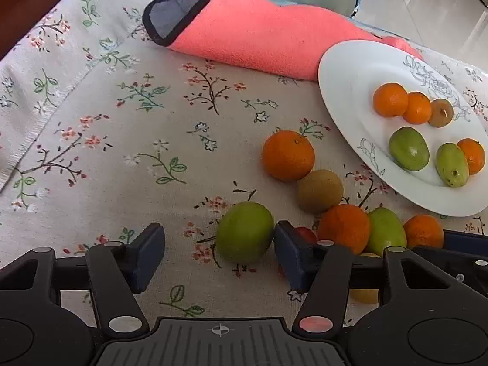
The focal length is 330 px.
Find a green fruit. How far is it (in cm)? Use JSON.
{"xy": [245, 232], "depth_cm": 15.9}
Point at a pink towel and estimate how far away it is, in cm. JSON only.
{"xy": [256, 33], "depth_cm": 26.8}
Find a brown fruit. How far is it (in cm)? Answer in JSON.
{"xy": [319, 190], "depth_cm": 18.4}
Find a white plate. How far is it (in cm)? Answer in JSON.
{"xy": [348, 76], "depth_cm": 27.5}
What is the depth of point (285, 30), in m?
0.278
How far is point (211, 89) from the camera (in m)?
0.252
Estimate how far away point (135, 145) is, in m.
0.208
